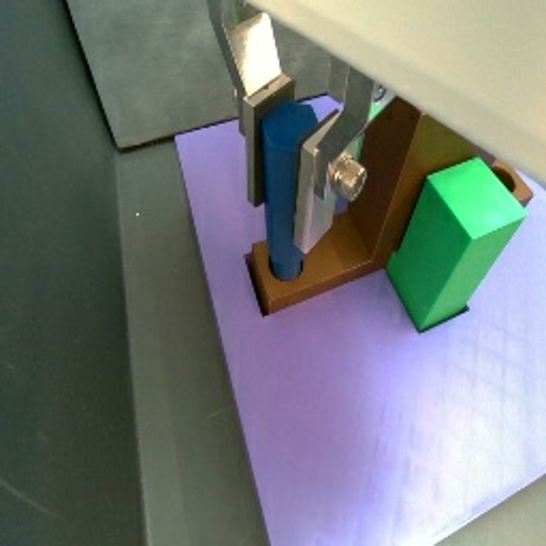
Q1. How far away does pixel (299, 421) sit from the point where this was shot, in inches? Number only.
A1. 6.0

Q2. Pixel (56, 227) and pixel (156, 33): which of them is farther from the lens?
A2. pixel (156, 33)

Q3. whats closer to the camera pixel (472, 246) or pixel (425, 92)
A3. pixel (425, 92)

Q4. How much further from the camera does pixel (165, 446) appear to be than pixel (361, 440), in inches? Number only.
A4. 1.9

